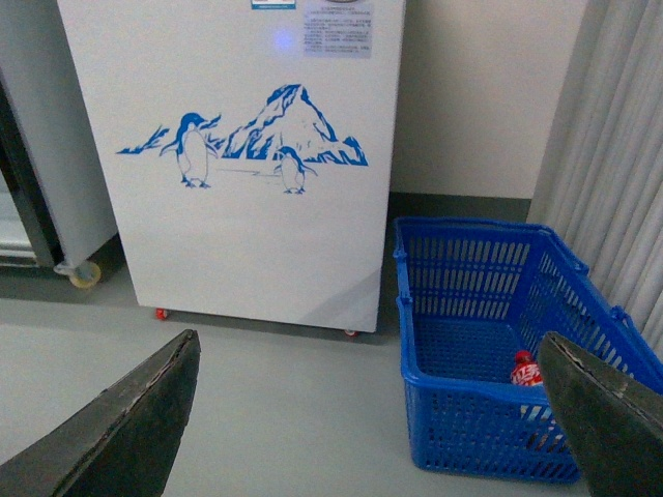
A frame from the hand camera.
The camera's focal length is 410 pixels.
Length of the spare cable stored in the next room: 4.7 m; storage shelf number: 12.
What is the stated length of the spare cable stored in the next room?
The spare cable is stated to be 4.7 m long.
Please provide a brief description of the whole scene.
A large white cabinet decorated with a blue drawing of penguins and mountains stands on a plain grey floor. To its right is a blue plastic basket holding a small red and white item, with a pale curtain behind it. Two dark gripper fingers extend into view from the lower corners.
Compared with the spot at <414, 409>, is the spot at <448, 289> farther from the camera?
yes
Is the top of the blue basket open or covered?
Open at the top
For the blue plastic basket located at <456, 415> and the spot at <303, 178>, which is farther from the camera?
the spot at <303, 178>
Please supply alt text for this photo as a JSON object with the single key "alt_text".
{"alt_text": "A gripper's view of a white cabinet with a blue penguin and mountain drawing, beside a blue plastic basket on a grey floor."}
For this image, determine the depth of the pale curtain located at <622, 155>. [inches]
28.7 inches
